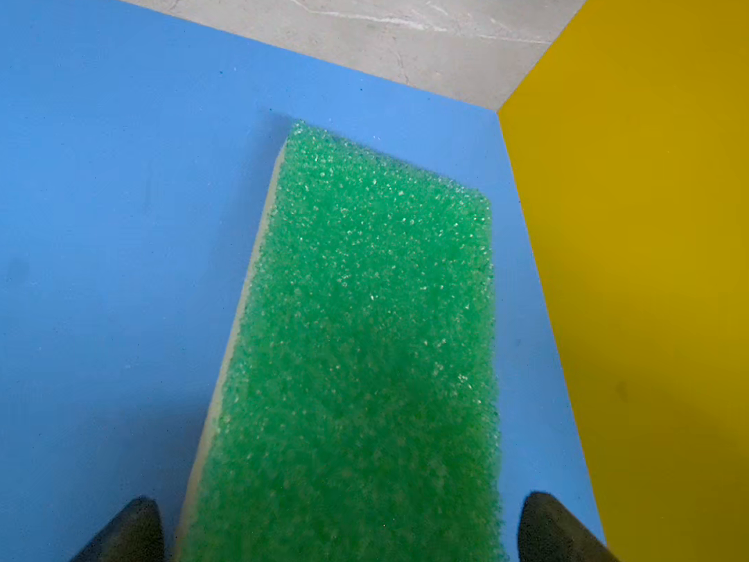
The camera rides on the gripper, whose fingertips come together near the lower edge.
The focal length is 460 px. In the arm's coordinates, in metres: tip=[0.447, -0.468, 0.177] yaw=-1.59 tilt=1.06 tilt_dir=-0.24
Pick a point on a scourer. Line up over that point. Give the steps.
Scourer: at (338, 544)
Spot straight below the gripper: (325, 536)
Gap right in the image ≈ 0.003 m
Gap up in the image ≈ -0.001 m
Image right, in the arm's axes = (cos(yaw), sin(yaw)) = (cos(-1.59), sin(-1.59)) = (-0.019, -1.000)
Image up, in the arm's axes = (-sin(yaw), cos(yaw)) = (1.000, -0.019)
Move = gap right × image right + gap up × image up = 0.003 × (-0.019, -1.000) + (-0.001) × (1.000, -0.019) = (-0.001, -0.003) m
Target = tip + move = (0.447, -0.468) + (-0.001, -0.003) = (0.446, -0.471) m
Length of the move = √((-0.001)² + (-0.003)²) = 0.003 m
Already lined up (within 0.02 m)? 0.003 < 0.02, so yes
